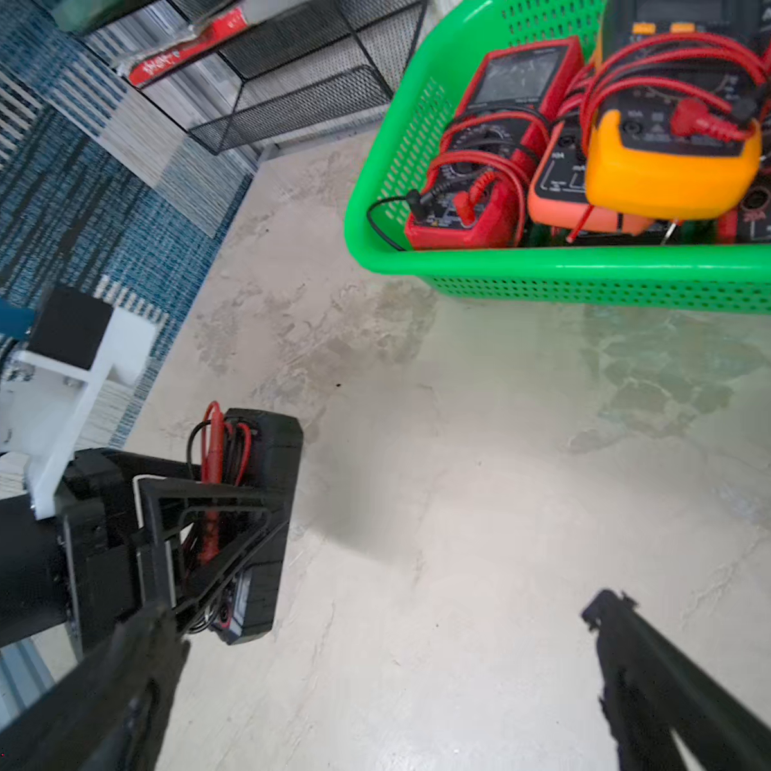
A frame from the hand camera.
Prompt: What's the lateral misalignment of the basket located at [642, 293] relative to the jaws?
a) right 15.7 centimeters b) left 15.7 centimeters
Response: a)

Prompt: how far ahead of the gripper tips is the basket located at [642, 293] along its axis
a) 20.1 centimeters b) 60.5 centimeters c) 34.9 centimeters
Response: a)

